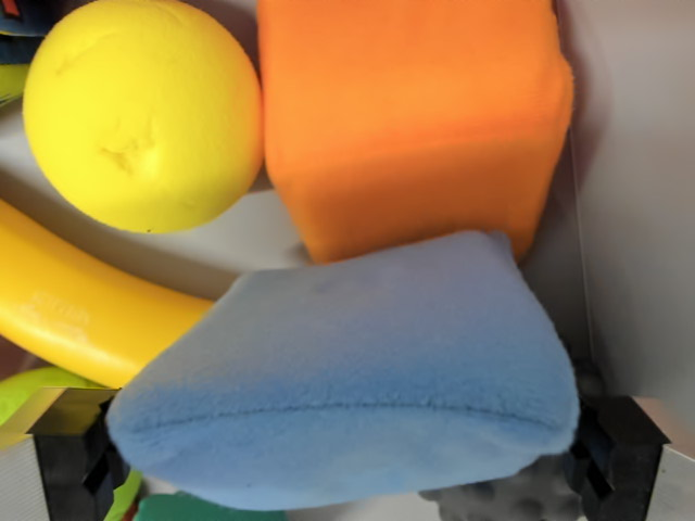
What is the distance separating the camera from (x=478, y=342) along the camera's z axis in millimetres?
87

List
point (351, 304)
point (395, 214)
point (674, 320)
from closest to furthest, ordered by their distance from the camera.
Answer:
point (351, 304) → point (674, 320) → point (395, 214)

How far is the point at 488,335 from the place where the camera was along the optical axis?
89 millimetres

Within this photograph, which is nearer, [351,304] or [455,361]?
[455,361]

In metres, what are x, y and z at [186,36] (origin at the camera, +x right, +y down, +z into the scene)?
(-0.038, -0.051, 0.133)

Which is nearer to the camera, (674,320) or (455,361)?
(455,361)

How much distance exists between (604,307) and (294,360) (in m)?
0.106

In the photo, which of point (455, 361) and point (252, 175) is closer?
point (455, 361)

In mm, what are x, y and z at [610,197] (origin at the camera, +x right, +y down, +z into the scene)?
(64, -16, 144)

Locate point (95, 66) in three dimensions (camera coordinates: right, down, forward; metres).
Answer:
(-0.056, -0.042, 0.127)

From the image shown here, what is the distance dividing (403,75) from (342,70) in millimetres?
15

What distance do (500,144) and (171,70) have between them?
0.077m

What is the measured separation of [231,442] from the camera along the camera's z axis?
0.085 m

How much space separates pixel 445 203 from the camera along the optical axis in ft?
0.492

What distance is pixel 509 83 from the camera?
130mm

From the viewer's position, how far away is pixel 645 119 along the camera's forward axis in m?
0.122

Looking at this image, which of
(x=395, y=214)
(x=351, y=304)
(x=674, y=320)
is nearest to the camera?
(x=351, y=304)

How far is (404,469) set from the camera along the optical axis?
0.097 meters

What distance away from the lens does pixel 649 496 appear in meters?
0.094

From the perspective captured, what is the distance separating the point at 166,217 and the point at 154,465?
0.073 metres

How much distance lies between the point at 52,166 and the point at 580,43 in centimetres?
13.0

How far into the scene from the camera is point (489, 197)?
14.9 centimetres

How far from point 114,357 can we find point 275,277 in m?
0.061
